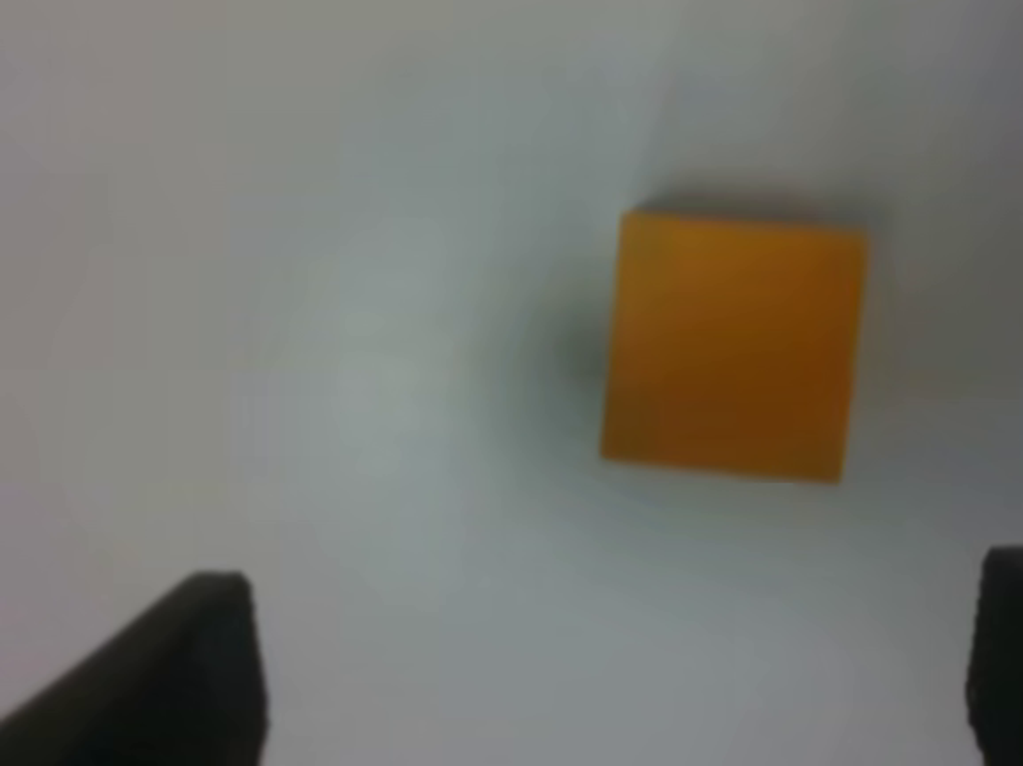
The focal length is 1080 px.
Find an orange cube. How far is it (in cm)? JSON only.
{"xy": [735, 347], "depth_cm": 17.4}
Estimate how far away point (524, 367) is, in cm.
21.2
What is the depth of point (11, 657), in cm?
22.4
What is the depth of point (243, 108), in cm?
21.2
